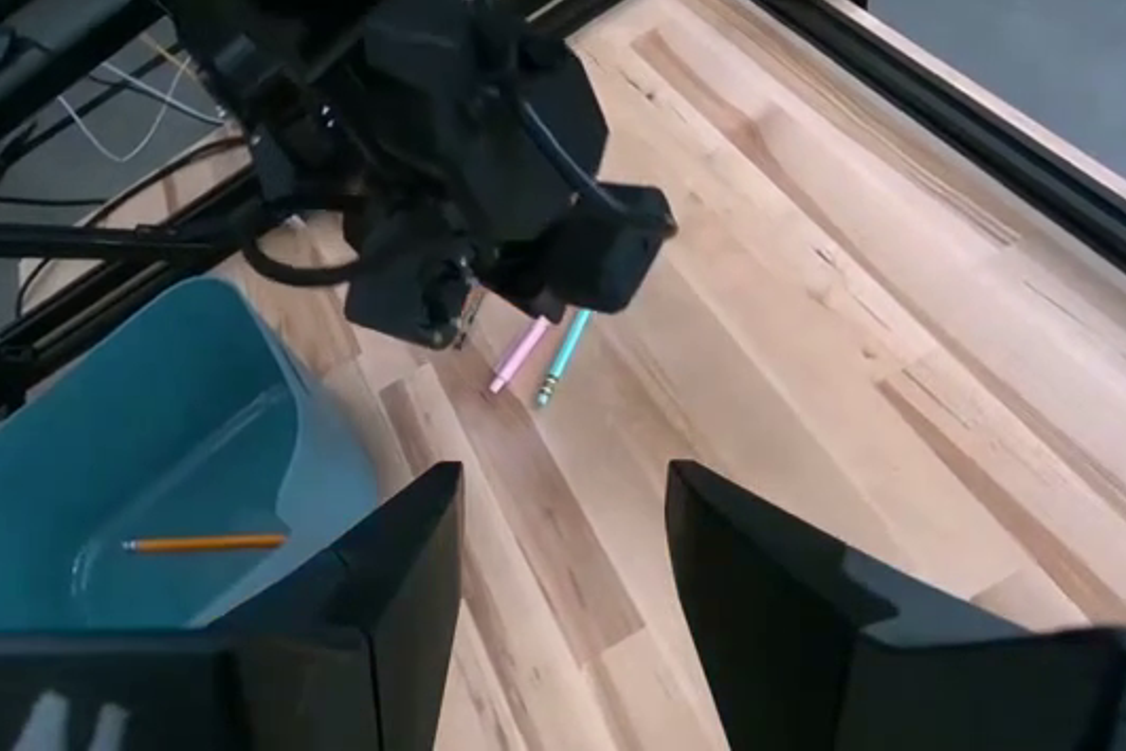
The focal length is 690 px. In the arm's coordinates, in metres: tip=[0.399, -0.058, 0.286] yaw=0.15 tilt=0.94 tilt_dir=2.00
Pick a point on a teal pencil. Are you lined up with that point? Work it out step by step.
Teal pencil: at (545, 394)
Going straight down, the gripper lands at: (737, 681)
Offset right in the image ≈ -0.094 m
Offset up in the image ≈ 0.177 m
Image right, in the arm's axes = (cos(yaw), sin(yaw)) = (cos(0.15), sin(0.15)) = (0.989, 0.149)
Image up, in the arm's axes = (-sin(yaw), cos(yaw)) = (-0.149, 0.989)
Move = offset right · image right + offset up · image up = -0.094 · (0.989, 0.149) + 0.177 · (-0.149, 0.989) = (-0.119, 0.161) m
Goal = tip + move = (0.399, -0.058) + (-0.119, 0.161) = (0.280, 0.103) m
Length of the move = √((-0.119)² + 0.161²) = 0.200 m
Lined up (within 0.02 m)? 0.200 ≥ 0.02, so no
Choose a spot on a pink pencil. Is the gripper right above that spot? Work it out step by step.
Pink pencil: at (521, 352)
Going straight down, the gripper lands at: (737, 681)
Offset right in the image ≈ -0.109 m
Offset up in the image ≈ 0.211 m
Image right, in the arm's axes = (cos(yaw), sin(yaw)) = (cos(0.15), sin(0.15)) = (0.989, 0.149)
Image up, in the arm's axes = (-sin(yaw), cos(yaw)) = (-0.149, 0.989)
Move = offset right · image right + offset up · image up = -0.109 · (0.989, 0.149) + 0.211 · (-0.149, 0.989) = (-0.139, 0.192) m
Goal = tip + move = (0.399, -0.058) + (-0.139, 0.192) = (0.260, 0.134) m
Length of the move = √((-0.139)² + 0.192²) = 0.237 m
Lined up (within 0.02 m)? 0.237 ≥ 0.02, so no
